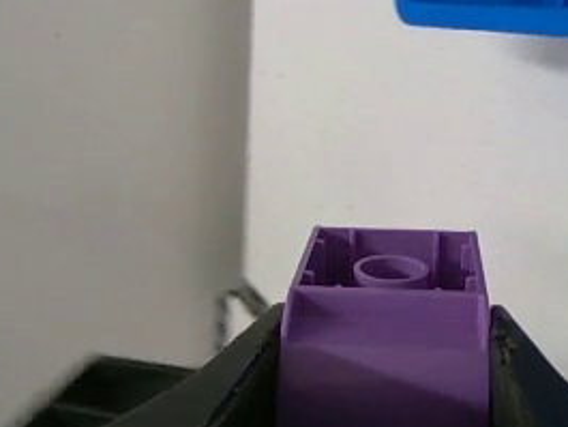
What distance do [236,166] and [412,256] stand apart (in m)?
0.732

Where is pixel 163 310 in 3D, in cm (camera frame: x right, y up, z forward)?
(-12.4, -10.2, 91.8)

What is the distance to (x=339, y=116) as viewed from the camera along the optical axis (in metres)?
0.644

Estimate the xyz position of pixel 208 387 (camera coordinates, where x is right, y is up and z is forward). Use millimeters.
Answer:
(-9, -22, 106)

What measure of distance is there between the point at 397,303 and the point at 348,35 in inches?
19.90

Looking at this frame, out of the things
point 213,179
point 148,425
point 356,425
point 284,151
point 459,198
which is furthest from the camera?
point 213,179

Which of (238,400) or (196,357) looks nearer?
(238,400)

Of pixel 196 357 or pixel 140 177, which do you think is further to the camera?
pixel 196 357

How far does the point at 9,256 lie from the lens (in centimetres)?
83.1

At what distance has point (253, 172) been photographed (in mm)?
821

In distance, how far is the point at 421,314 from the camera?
0.128 m

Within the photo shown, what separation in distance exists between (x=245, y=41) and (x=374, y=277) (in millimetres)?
717

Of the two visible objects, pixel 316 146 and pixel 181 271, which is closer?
pixel 316 146

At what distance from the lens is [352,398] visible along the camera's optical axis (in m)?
0.123

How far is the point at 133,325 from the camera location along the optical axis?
2.987 feet

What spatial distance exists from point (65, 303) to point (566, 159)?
59.1cm

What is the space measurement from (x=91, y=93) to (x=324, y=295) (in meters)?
0.706

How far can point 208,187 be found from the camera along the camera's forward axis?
88.9cm

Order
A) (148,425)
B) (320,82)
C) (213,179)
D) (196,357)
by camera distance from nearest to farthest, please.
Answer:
(148,425), (320,82), (213,179), (196,357)

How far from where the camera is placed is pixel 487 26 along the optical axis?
1.093ft

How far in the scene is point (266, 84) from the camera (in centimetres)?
76.7

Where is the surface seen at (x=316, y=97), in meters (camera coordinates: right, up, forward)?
(0.027, 0.092, 0.677)

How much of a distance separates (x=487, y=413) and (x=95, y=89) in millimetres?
729
